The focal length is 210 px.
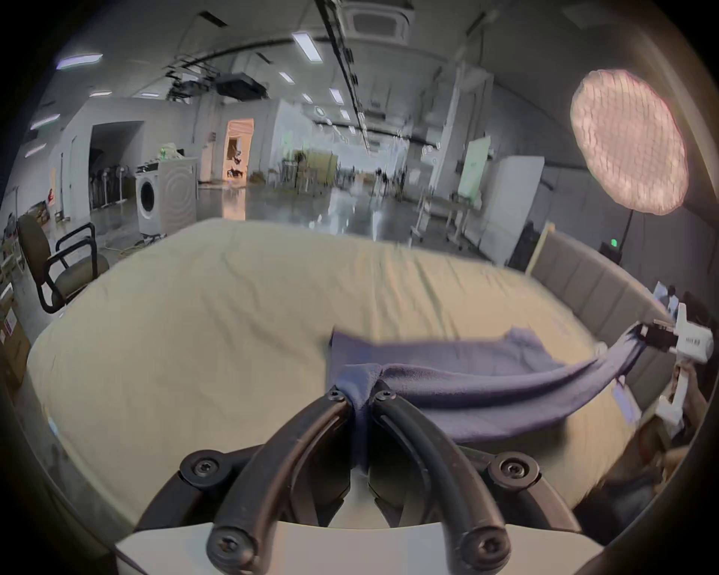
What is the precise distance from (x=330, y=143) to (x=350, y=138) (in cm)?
71.4

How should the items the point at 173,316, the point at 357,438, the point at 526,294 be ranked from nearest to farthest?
the point at 357,438, the point at 173,316, the point at 526,294

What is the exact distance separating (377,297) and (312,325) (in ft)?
0.68

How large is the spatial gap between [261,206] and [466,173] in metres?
4.08

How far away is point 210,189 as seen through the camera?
443.2 cm

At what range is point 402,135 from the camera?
595.7 cm

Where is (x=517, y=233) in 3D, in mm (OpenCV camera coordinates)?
(2146, -744, 2333)

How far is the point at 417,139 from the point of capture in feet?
19.35

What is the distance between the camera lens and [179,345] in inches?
11.47

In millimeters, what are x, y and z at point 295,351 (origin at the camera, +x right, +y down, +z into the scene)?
(-114, 112, 357)

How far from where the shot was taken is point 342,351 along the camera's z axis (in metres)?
0.37

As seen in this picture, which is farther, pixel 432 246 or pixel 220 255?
pixel 432 246

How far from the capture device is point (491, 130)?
4.76m

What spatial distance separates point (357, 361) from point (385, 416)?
291 mm

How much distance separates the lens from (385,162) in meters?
6.45

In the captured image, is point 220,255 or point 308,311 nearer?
point 308,311

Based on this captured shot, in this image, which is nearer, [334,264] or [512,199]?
[334,264]

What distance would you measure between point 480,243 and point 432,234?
2.936ft

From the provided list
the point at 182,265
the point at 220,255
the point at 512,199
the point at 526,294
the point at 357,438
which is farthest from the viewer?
the point at 512,199

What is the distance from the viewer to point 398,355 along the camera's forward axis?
0.39 meters

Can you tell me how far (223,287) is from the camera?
0.47 metres

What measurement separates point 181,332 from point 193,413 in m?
0.18

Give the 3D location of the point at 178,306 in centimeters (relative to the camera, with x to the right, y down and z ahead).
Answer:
(-41.1, 4.2, 36.9)
